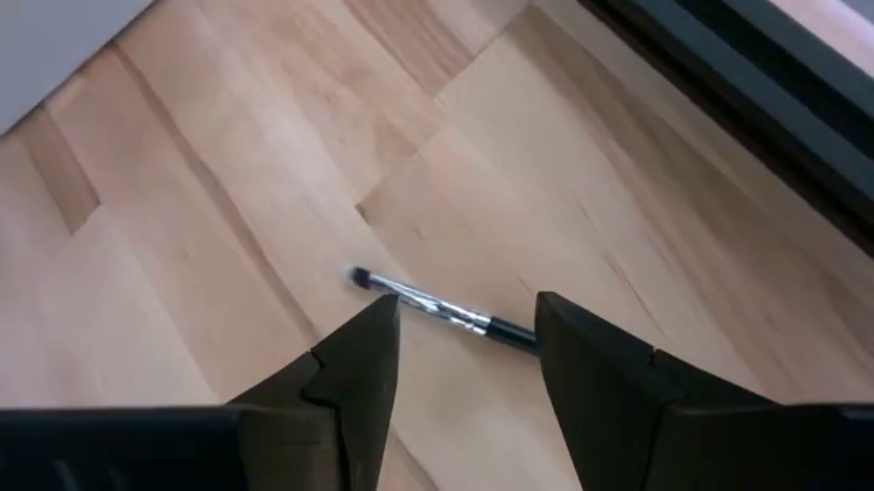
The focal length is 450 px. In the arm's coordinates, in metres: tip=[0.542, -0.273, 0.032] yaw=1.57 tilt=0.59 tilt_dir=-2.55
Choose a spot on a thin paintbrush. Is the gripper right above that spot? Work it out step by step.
Thin paintbrush: pixel (440, 310)
Spot straight below the gripper: (502, 317)
Gap right in the picture ~ -0.020 m
Gap up in the picture ~ 0.002 m
Picture right, in the arm's axes = (cos(yaw), sin(yaw)) = (cos(1.57), sin(1.57)) = (0.001, 1.000)
Picture up, in the arm's axes = (-sin(yaw), cos(yaw)) = (-1.000, 0.001)
Move = gap right * picture right + gap up * picture up = -0.020 * (0.001, 1.000) + 0.002 * (-1.000, 0.001) = (-0.002, -0.020) m
Target = tip + move = (0.542, -0.273) + (-0.002, -0.020) = (0.540, -0.293) m
Distance to move = sqrt((-0.002)**2 + (-0.020)**2) = 0.02010 m
Lined up (within 0.02 m)? 0.02010 >= 0.02, so no
